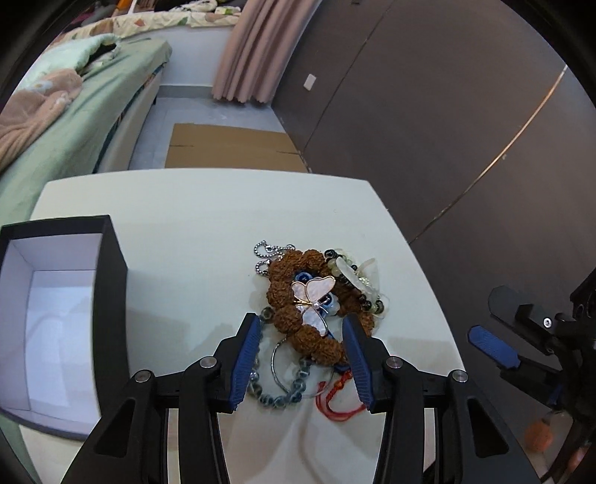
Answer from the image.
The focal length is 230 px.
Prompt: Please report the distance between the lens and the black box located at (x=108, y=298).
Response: 8.6 cm

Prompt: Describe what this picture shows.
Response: A gripper with dark jaws and blue pads reaches toward a pile of beaded bracelets and other jewelry on a white table, with an open black box to the left and a bed in the background.

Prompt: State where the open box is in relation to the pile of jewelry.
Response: The open box is to the left of the pile of jewelry on the table.

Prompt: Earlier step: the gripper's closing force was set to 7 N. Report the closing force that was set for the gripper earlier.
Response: The gripper's closing force was set to 7 N.

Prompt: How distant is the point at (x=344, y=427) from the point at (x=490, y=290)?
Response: 52.2 cm

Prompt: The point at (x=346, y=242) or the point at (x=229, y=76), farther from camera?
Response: the point at (x=229, y=76)

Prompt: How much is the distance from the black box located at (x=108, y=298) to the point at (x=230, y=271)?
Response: 9.5 cm

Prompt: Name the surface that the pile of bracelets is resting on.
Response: A white tabletop.

